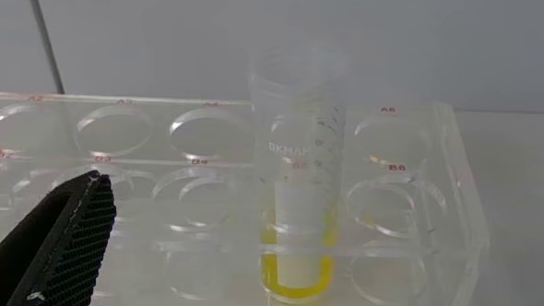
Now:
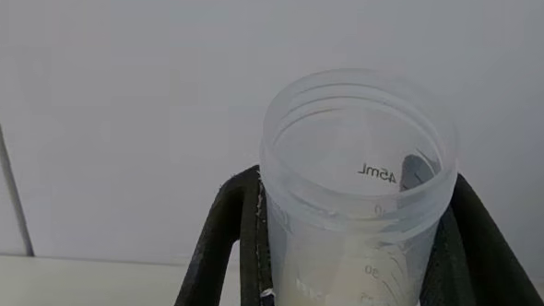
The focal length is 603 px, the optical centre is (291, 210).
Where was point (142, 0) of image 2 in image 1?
out of view
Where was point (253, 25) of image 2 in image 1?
out of view
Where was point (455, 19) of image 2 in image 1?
out of view
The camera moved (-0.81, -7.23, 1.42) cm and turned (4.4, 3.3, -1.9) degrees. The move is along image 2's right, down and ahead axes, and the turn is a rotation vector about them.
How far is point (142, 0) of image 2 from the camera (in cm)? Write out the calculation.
Match in image 1: out of view, so can't triangulate
Depth ~ 25.2 cm
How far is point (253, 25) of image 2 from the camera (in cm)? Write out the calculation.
Match in image 1: out of view, so can't triangulate
Depth ~ 26.0 cm
